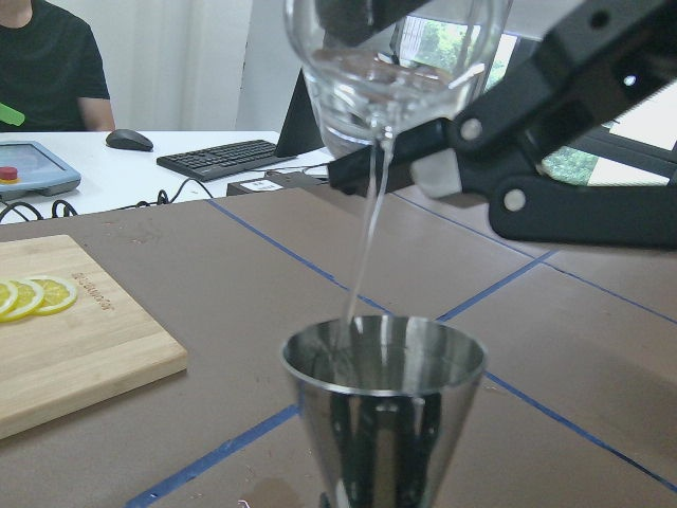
Question: What's the z-distance of the surface at <65, 376> from the camera?
A) 34.8 centimetres
B) 15.1 centimetres
C) 52.8 centimetres
D) 22.9 centimetres
Answer: A

Question: What's the z-distance of the surface at <567, 41> from the camera?
A) 19.8 centimetres
B) 2.1 centimetres
C) 4.5 centimetres
D) 9.4 centimetres
Answer: D

Question: What's the z-distance of the surface at <308, 134> from the camera?
A) 181.5 centimetres
B) 333.8 centimetres
C) 98.7 centimetres
Answer: C

Question: What's the z-distance of the surface at <83, 110> from the camera?
A) 265.0 centimetres
B) 138.2 centimetres
Answer: B

